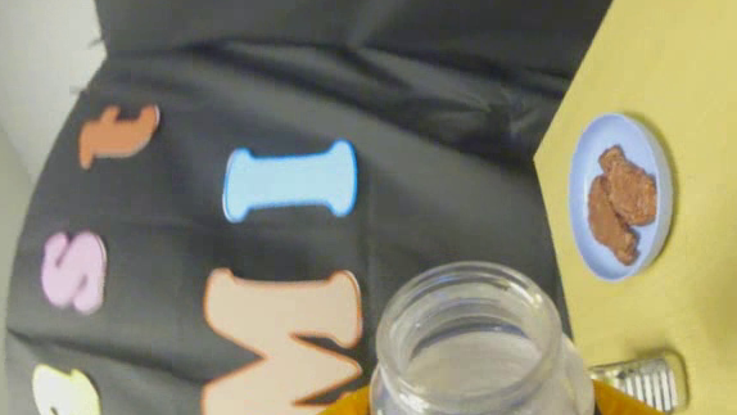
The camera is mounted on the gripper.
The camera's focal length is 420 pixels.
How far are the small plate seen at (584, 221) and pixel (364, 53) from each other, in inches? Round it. Somewhere around 31 in.
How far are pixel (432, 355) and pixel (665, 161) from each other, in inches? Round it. Somewhere around 14 in.
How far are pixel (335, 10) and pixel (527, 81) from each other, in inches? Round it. Somewhere around 21 in.
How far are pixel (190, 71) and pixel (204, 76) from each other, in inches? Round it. Somewhere around 3 in.
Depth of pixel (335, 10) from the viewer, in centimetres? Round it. I'd say 96 cm.
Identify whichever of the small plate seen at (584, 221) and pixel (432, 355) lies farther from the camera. It would be the small plate seen at (584, 221).
